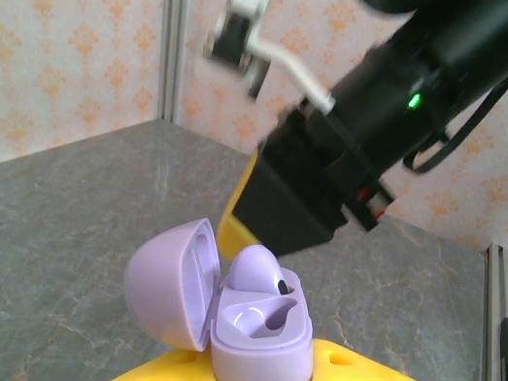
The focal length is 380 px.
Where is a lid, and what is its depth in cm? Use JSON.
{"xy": [172, 273], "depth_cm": 6.7}
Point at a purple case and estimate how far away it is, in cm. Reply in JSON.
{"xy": [256, 329], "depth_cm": 7.6}
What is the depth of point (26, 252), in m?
0.431
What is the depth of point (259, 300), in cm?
7.9
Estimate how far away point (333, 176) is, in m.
0.177
